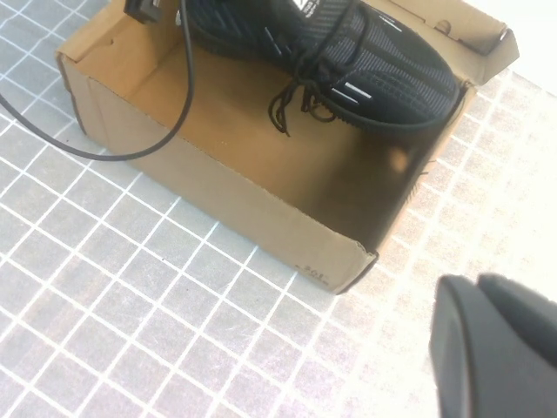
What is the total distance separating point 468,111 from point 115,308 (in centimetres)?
46.9

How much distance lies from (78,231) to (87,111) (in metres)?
0.117

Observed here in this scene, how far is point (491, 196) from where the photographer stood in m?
0.600

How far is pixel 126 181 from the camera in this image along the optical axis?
0.549 meters

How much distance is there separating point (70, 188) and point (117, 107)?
0.127 meters

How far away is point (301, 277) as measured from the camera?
53.2 centimetres

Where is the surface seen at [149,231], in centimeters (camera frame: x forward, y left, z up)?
(53.0, 12.3, -1.7)

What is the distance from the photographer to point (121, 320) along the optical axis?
49.2 cm

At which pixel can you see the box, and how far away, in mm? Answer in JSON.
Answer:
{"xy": [234, 186], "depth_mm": 451}

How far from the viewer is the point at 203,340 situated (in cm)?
49.5

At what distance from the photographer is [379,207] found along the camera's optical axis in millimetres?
573

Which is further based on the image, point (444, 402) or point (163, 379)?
point (163, 379)

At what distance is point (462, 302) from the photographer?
0.333 ft

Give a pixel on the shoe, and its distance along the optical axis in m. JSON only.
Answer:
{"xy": [365, 51], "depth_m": 0.481}

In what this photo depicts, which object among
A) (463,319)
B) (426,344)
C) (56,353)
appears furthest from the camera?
(426,344)

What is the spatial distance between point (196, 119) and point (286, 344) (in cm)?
26.6

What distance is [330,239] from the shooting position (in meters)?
0.409

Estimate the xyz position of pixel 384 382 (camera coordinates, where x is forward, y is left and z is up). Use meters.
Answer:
(0.500, -0.108, -0.160)

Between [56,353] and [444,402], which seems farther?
[56,353]
